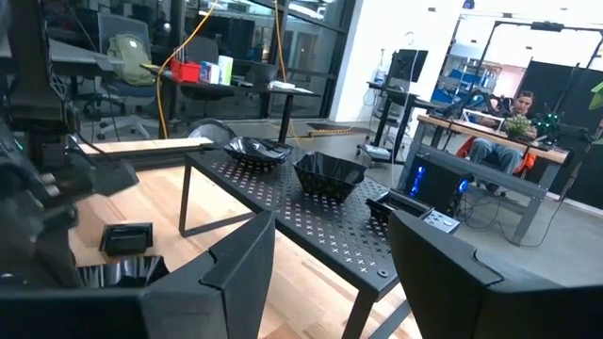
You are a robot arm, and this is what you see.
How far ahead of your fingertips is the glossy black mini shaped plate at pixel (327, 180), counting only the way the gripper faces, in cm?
Approximately 24.6 centimetres.
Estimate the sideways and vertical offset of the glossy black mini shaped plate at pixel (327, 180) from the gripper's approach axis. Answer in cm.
Right by 1.3 centimetres / down by 8.7 centimetres.
